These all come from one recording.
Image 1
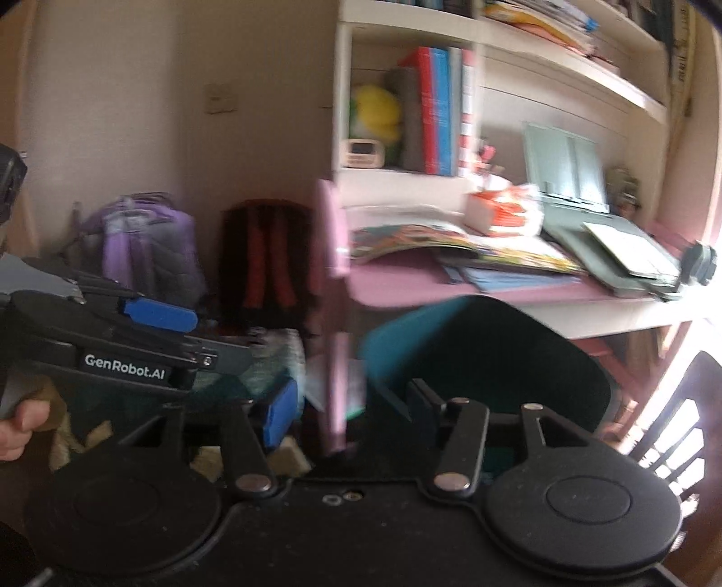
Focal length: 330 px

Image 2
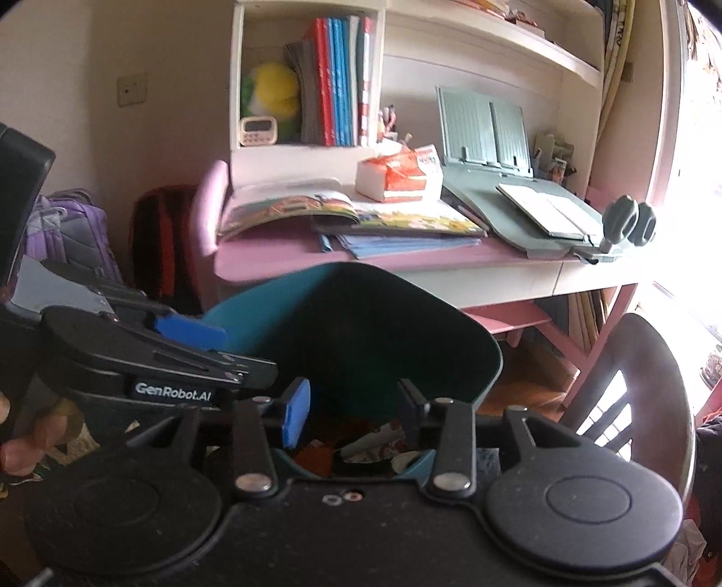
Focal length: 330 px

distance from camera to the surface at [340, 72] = 560 millimetres
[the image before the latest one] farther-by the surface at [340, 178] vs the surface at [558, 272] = 204 millimetres
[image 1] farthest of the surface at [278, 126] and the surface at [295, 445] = the surface at [278, 126]
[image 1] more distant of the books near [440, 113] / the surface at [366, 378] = the books near [440, 113]
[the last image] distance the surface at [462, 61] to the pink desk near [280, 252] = 857 millimetres
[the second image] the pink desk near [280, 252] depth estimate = 408 millimetres
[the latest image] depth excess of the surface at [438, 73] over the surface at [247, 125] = 170 millimetres
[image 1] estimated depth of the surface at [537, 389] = 364 millimetres
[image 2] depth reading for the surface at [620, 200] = 394 millimetres
